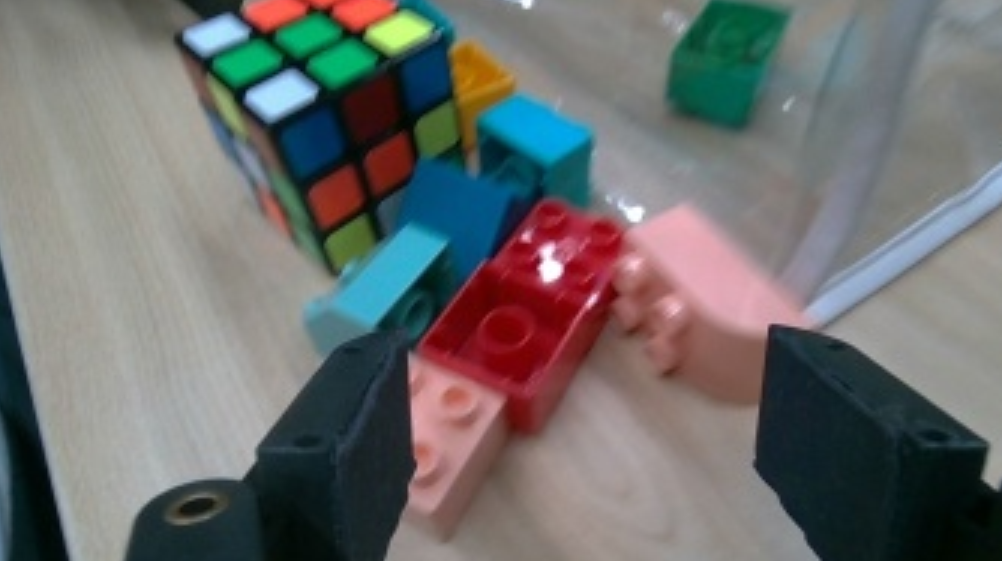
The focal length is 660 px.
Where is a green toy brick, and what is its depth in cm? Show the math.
Pixel: (727, 49)
Edge pixels: (681, 39), (765, 72)
Apparent size = sqrt((765 - 681)^2 + (72 - 39)^2) = 90 px
Physical size ≈ 3.3 cm
Distance = focal length * physical size / apparent size = 660 * 3.3 / 90 = 24.2 cm
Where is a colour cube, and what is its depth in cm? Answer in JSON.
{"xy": [322, 70], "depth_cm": 16.6}
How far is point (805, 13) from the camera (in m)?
0.284
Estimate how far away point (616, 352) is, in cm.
18.2
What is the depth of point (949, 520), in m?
0.068
